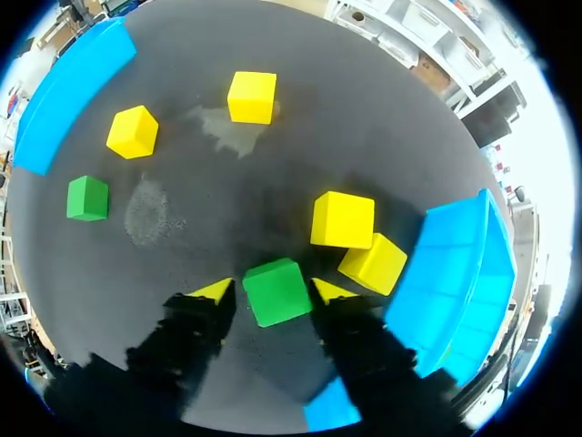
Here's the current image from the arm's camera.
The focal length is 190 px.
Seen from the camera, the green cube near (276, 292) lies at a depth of 3.5 inches.
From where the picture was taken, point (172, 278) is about 4.4 inches away.
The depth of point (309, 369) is 4.3 inches.
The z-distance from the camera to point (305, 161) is 5.2 inches.
